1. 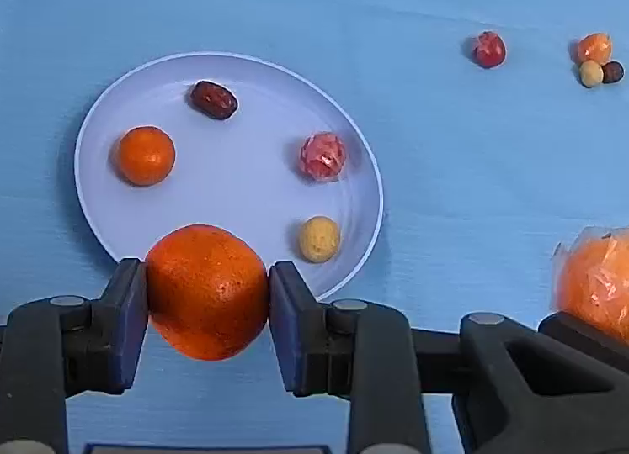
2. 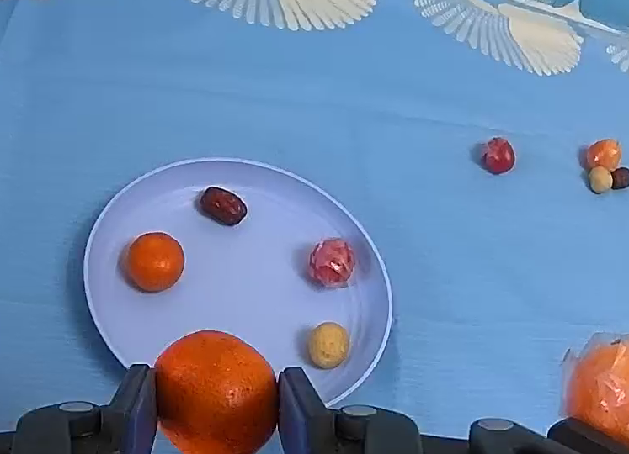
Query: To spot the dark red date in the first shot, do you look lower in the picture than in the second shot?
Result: No
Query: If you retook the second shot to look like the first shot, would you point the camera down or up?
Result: Down
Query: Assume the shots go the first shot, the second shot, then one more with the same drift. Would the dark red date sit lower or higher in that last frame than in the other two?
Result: Lower
